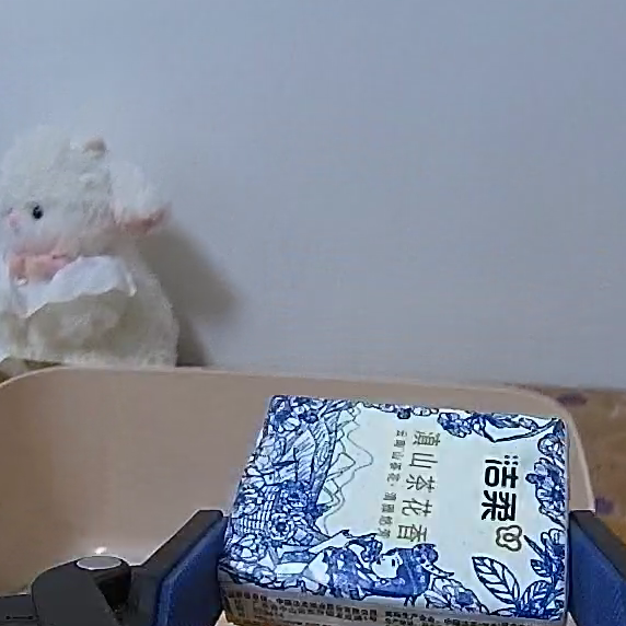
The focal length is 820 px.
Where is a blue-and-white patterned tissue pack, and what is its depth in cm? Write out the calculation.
Pixel: (375, 522)
Opposite edges: (231, 509), (564, 540)
Span in pixels = sqrt((564 - 231)^2 + (540 - 509)^2) = 334 px
Actual span ≈ 5.6 cm
Distance from the camera = focal length * actual span / span in pixels = 820 * 5.6 / 334 = 13.7 cm
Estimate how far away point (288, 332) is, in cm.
70.0
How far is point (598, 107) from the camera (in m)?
0.592
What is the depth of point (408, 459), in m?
0.143
